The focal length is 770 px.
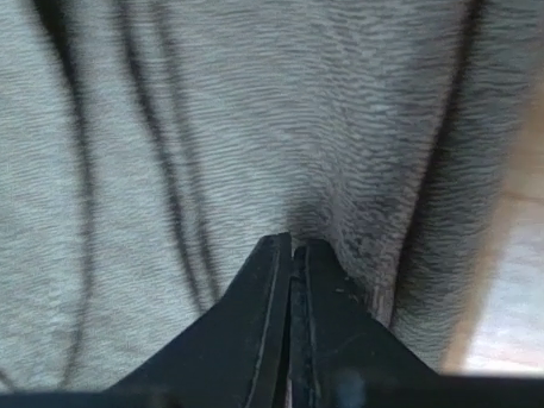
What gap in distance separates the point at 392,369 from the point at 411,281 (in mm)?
50

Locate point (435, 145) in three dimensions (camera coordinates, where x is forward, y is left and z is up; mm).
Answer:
(113, -24, 9)

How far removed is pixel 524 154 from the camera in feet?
0.364

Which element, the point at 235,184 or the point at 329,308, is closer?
the point at 329,308

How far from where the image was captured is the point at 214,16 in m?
0.125

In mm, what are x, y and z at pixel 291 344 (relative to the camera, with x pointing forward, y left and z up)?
(97, -2, -17)

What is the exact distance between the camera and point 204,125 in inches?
5.61

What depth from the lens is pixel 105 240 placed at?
0.614 ft

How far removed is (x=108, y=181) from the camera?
0.564 ft

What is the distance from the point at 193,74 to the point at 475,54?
0.054 metres

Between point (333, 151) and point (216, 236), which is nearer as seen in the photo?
point (333, 151)

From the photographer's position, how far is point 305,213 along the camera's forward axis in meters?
0.140

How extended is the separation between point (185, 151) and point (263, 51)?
0.034 m

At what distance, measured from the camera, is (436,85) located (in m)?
0.105

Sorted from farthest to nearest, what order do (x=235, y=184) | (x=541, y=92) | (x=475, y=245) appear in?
(x=235, y=184)
(x=475, y=245)
(x=541, y=92)

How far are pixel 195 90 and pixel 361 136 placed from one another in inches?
1.39

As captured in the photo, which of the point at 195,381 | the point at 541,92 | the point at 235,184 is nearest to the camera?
the point at 195,381

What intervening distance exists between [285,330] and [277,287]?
1.6 cm

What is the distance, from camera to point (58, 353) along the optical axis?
0.230m

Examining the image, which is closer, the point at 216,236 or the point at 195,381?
the point at 195,381

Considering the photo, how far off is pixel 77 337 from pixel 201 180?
8.9 cm

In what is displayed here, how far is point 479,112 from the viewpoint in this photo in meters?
0.107

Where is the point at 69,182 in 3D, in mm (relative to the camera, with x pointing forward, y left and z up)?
(179, 47, 5)
